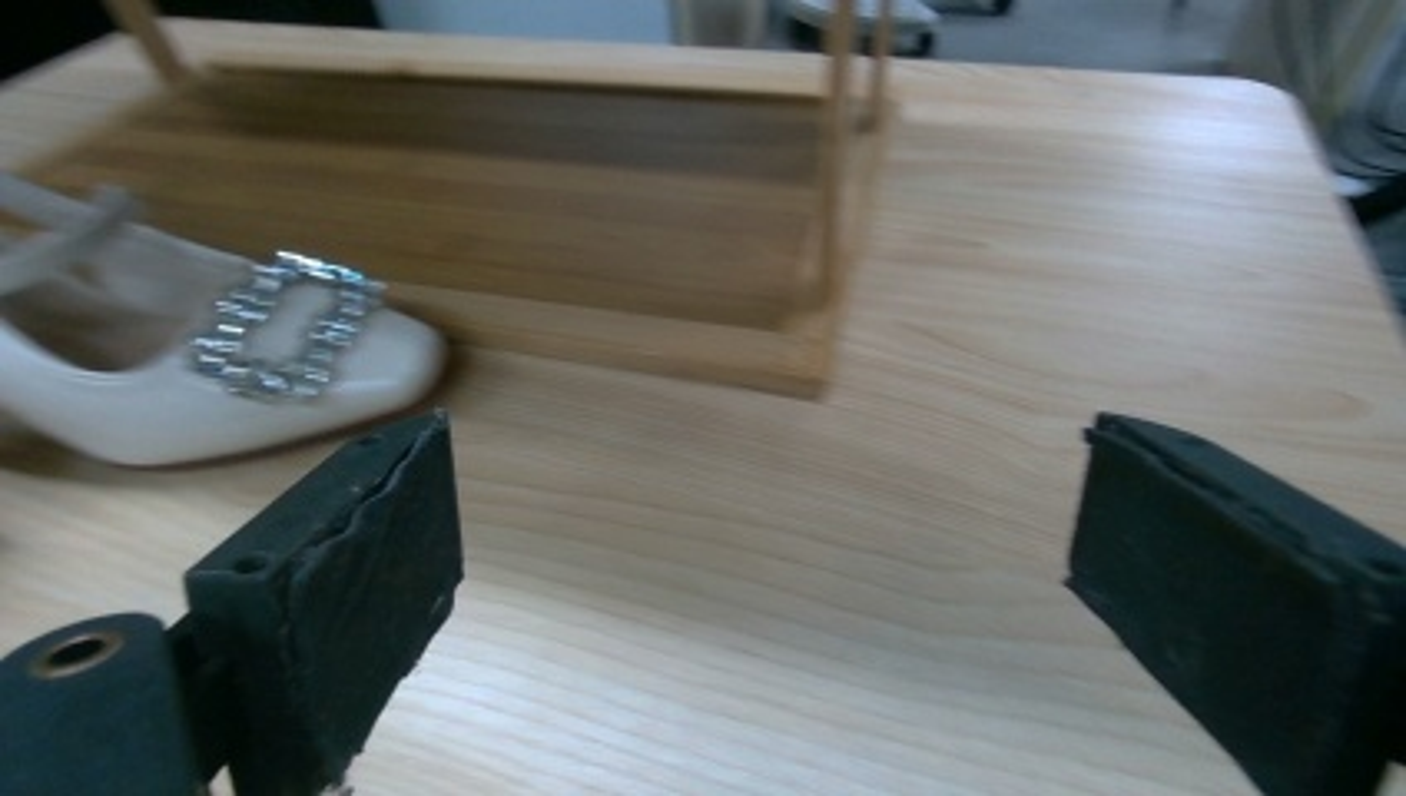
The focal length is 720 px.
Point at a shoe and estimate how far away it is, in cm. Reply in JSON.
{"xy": [187, 356], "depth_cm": 21.6}
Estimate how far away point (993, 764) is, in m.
0.16
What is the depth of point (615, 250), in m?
0.30
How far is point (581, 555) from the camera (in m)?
0.21
